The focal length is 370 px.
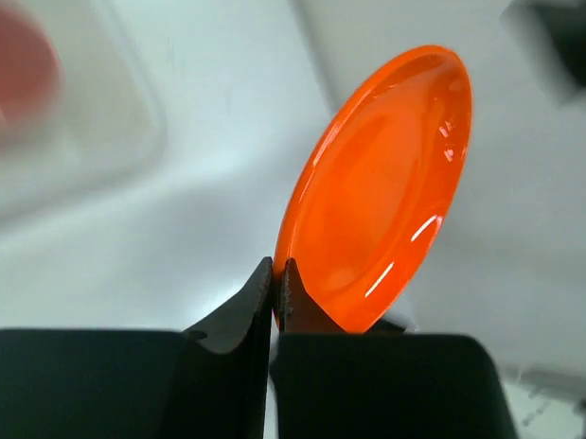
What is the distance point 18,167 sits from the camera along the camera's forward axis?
351mm

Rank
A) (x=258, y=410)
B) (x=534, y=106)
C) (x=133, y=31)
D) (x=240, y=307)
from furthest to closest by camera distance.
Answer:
(x=534, y=106)
(x=133, y=31)
(x=240, y=307)
(x=258, y=410)

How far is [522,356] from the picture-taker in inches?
26.83

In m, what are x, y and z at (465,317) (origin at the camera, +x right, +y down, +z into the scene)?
(0.338, 0.192, 0.722)

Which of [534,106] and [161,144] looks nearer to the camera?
[161,144]

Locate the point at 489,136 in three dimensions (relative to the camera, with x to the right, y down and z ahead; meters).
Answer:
(0.308, -0.129, 0.577)

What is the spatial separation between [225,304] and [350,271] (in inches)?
4.93

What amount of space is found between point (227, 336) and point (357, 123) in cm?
12.1

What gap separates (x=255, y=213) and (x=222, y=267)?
98 mm

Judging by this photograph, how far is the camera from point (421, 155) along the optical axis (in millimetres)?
210

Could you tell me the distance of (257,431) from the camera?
78 mm

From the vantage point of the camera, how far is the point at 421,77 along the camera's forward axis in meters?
0.172

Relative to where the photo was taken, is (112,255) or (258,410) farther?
(112,255)

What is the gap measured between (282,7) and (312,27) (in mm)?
66

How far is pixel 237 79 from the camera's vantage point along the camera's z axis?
1.867 feet

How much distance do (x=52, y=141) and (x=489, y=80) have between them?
0.579m

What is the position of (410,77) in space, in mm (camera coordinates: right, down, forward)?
(53, -64, 167)

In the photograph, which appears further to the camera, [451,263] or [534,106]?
[451,263]

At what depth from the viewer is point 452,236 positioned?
0.676m

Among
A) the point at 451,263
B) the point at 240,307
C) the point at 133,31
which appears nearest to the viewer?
the point at 240,307

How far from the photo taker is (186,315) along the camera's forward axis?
44.5cm

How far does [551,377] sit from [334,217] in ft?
2.350

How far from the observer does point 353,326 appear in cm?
21.1
